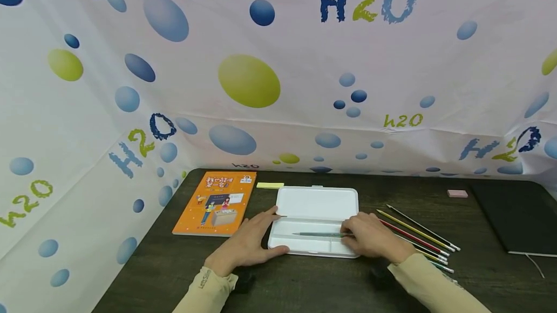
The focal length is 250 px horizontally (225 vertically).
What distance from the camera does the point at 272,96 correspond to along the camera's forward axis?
50.2cm

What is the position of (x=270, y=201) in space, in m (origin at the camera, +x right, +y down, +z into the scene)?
(-0.019, 0.132, 0.688)

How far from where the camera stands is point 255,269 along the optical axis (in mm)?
541

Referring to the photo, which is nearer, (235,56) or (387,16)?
(387,16)

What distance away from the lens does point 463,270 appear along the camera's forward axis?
0.490 meters

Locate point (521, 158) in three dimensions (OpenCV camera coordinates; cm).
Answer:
(56.6, 0.7, 54.4)

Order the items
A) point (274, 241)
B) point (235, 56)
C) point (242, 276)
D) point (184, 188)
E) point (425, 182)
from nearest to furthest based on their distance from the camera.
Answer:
point (235, 56) < point (242, 276) < point (274, 241) < point (425, 182) < point (184, 188)

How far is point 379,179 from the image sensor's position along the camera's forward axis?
0.706 m

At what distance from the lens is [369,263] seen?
521mm

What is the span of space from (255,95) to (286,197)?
0.960 feet

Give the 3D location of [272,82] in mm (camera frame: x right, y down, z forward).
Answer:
(-11, -155, 474)

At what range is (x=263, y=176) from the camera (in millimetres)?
761

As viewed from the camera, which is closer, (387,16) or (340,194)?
(387,16)

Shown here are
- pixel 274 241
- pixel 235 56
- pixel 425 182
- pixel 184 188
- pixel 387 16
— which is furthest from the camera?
pixel 184 188

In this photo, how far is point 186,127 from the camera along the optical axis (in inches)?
26.06

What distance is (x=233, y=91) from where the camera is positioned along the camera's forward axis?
514 mm

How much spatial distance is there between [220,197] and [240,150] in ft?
0.485

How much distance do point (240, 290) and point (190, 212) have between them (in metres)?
0.258

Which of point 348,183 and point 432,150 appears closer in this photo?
point 432,150

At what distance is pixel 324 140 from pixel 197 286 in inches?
15.47

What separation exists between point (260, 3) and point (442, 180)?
66.8 centimetres

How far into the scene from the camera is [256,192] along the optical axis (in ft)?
2.358

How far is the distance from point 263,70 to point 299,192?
1.124 feet
